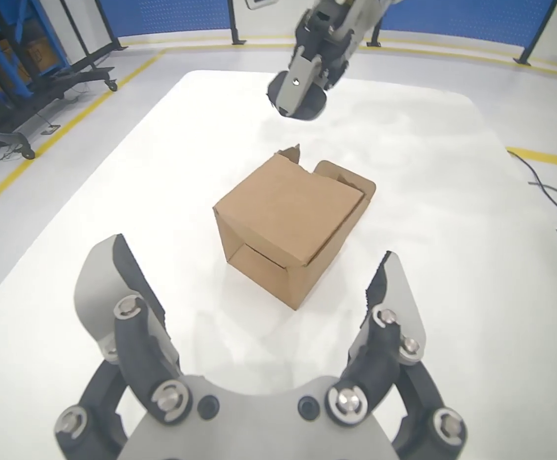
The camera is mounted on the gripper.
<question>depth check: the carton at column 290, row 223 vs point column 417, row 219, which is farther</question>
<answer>point column 417, row 219</answer>
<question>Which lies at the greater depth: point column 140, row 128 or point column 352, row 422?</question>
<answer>point column 140, row 128</answer>
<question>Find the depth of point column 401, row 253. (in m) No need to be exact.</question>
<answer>0.25 m</answer>
